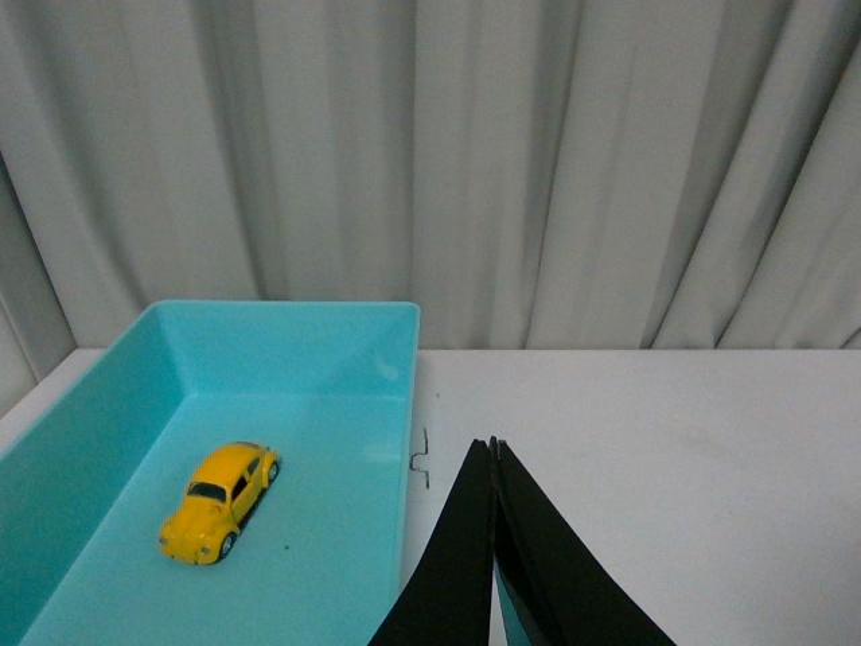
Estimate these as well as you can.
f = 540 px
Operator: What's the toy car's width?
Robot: 4.6 cm
